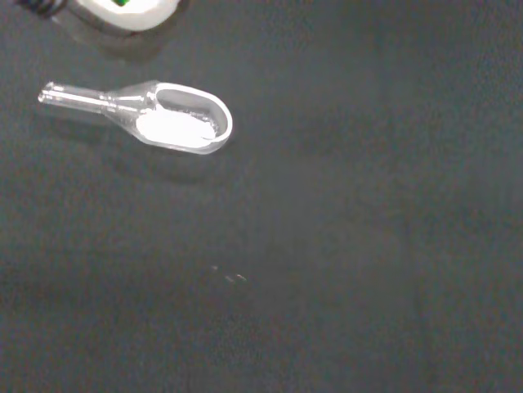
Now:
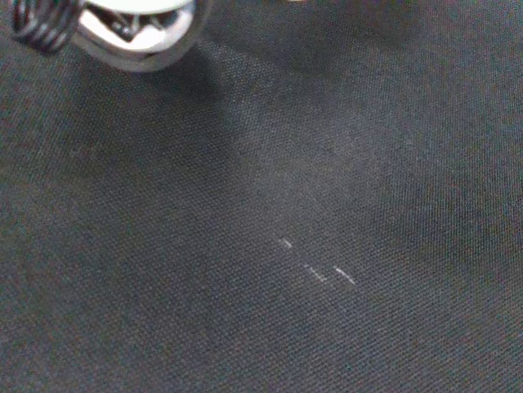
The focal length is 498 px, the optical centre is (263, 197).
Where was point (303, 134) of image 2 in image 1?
[220, 217]
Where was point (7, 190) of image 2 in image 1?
[96, 264]
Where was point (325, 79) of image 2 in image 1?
[228, 188]
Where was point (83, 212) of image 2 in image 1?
[129, 268]
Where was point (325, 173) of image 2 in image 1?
[231, 233]
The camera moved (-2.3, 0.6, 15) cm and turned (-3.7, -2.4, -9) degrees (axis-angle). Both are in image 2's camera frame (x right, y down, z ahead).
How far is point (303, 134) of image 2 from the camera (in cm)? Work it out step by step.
Same point in image 1: (220, 217)
Lens distortion: small
Corrected for the turn = (220, 217) rotated by (3.7, 2.4, 9) degrees = (241, 180)
Parallax in x = 241 - 303 = -62 px
Pixels from centre = 241 - 263 = -22 px
Depth = (focal length × move right - pixels from centre × move ahead) / parallax = (498 × (-2.3) - (-22) × 15) / (-62) = (-1145.4 - (-330)) / (-62) = -815.4 / (-62) = 13.2 cm
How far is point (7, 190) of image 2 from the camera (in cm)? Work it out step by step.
Same point in image 1: (96, 264)
Lens distortion: small
Corrected for the turn = (96, 264) rotated by (3.7, 2.4, 9) degrees = (114, 206)
Parallax in x = 114 - 7 = 107 px
Pixels from centre = 114 - 263 = -149 px
Depth = (focal length × move right - pixels from centre × move ahead) / parallax = (498 × (-2.3) - (-149) × 15) / 107 = (-1145.4 - (-2235)) / 107 = 1089.6 / 107 = 10.2 cm
